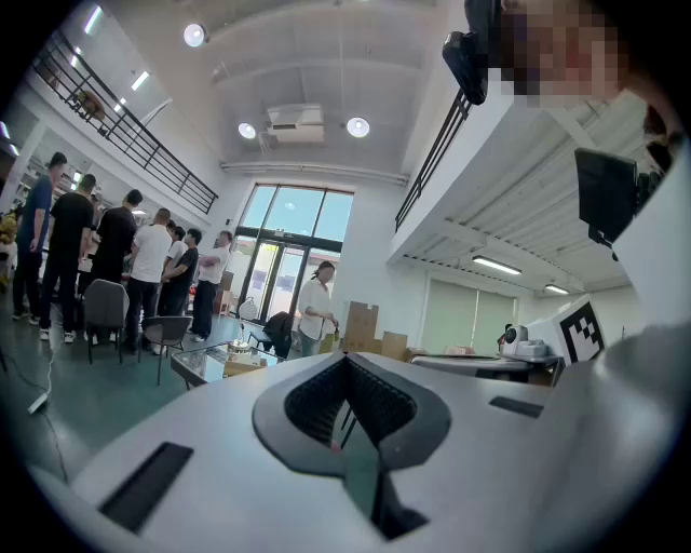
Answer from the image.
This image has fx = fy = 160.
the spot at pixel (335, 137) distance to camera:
380 cm
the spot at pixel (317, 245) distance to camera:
425 cm
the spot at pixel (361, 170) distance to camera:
392 cm
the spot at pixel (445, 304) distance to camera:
372 cm
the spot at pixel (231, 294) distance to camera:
377 cm
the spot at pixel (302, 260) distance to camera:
424 cm
